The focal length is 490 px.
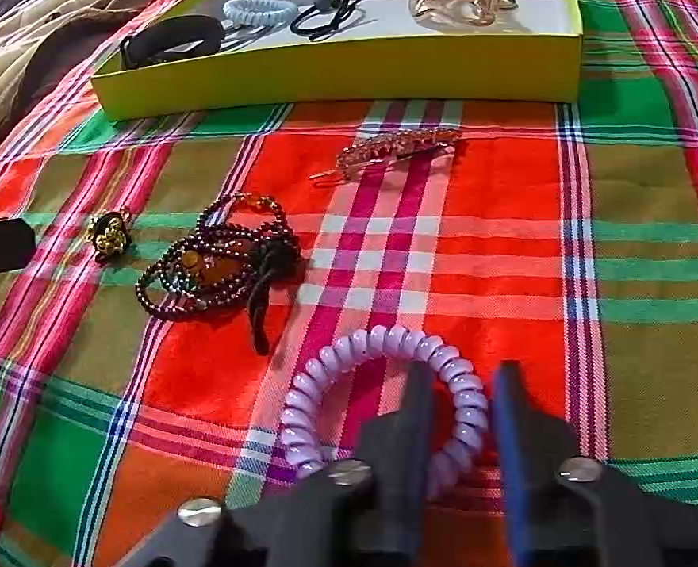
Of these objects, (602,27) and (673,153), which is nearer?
(673,153)

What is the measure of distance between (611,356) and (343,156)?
4.81 inches

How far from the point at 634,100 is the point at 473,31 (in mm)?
98

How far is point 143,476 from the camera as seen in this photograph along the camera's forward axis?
0.412 ft

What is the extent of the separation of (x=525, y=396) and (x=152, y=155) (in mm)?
209

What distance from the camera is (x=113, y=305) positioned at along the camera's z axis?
0.174 meters

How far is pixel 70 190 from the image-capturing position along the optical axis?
9.30 inches

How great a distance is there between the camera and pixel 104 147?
0.250m

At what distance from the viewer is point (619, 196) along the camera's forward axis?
0.494 ft

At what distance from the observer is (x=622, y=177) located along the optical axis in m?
0.155

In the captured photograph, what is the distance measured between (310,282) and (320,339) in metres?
0.023

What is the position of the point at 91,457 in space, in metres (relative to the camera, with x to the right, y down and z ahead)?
(-0.085, 0.055, 0.134)

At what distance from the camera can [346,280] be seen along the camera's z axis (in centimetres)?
15.7

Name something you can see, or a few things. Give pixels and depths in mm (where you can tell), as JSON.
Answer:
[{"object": "small gold-and-black ornament", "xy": [110, 235], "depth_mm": 186}, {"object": "lilac spiral hair tie", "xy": [384, 346]}, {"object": "black band", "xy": [174, 40]}, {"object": "black elastic tie", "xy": [328, 10]}, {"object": "dark beaded bracelet", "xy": [217, 258]}, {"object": "yellow-green tray", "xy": [336, 84], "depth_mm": 214}]

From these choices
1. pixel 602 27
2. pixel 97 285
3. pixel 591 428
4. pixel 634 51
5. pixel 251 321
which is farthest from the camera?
pixel 602 27

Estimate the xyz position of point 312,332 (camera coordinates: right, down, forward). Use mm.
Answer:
(-11, 15, 147)

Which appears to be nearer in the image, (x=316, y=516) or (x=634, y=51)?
(x=316, y=516)

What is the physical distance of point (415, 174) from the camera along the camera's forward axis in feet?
0.590
